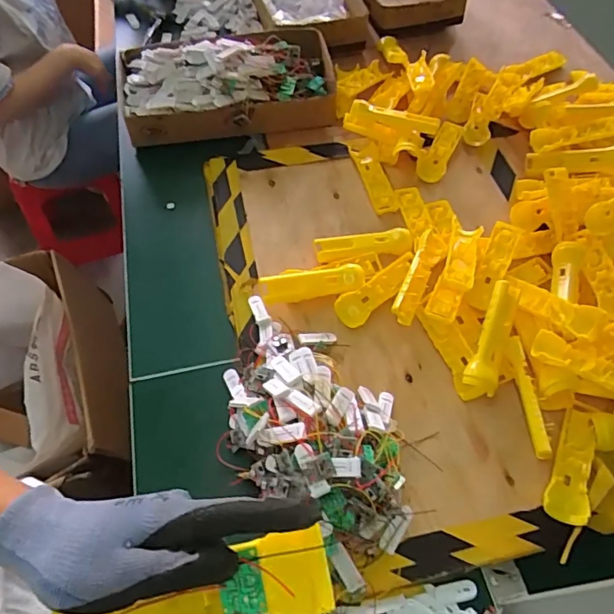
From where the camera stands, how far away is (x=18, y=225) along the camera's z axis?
1821 millimetres

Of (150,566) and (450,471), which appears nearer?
(150,566)

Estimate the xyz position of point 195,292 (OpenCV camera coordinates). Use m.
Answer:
(-0.202, -0.026, 0.923)

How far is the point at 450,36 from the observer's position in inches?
42.43

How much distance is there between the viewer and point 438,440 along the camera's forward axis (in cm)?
65.8

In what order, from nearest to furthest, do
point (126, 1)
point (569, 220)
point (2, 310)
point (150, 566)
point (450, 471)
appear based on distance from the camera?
point (150, 566)
point (450, 471)
point (569, 220)
point (2, 310)
point (126, 1)

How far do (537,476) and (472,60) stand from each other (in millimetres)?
766

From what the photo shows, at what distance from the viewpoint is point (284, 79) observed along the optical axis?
96.7cm

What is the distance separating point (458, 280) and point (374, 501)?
0.321 metres

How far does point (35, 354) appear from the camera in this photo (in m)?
0.981

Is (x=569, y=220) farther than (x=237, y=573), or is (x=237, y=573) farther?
(x=569, y=220)

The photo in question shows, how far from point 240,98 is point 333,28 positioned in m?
0.279

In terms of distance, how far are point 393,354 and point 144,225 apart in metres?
0.516

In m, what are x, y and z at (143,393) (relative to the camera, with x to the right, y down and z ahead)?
(-0.241, 0.128, 0.747)

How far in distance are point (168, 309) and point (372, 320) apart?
0.404 meters

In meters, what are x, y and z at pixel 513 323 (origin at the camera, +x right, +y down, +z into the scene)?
(0.280, 0.023, 0.690)

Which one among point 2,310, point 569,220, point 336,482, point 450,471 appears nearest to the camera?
point 336,482

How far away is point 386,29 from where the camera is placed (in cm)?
110.9

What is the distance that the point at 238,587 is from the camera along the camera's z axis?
0.294 metres

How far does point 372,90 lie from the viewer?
101.3 cm

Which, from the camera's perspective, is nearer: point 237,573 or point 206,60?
point 237,573

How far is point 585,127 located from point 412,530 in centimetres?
70.1

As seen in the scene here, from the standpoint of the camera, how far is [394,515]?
591 millimetres
